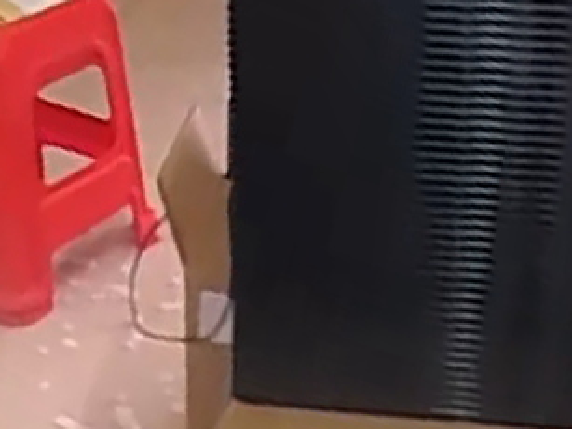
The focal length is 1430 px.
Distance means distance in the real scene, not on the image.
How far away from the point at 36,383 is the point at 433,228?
1.326m

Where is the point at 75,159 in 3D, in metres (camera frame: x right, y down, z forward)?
(-0.381, -0.100, 2.585)

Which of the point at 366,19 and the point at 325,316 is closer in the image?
the point at 366,19

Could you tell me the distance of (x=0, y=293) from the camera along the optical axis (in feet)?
7.838

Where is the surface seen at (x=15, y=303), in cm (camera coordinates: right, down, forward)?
(-44.4, 14.4, 236.9)

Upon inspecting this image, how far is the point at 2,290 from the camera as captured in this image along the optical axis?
238.6 cm

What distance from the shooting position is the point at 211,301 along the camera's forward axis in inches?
73.00

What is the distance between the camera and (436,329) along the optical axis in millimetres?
1021

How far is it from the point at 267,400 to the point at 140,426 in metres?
1.122

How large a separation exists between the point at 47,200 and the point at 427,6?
1545 millimetres

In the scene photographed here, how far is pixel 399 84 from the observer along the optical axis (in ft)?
3.105

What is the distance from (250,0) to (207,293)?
0.958 meters

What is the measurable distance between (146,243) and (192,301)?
2.215ft

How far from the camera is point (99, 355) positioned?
7.348 ft

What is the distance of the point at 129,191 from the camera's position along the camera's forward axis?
232.6cm

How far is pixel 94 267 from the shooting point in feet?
8.048

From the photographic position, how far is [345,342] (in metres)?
1.012

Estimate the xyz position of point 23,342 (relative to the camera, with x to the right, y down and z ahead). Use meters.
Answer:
(-0.415, 0.200, 2.285)

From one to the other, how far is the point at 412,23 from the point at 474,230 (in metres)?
0.173
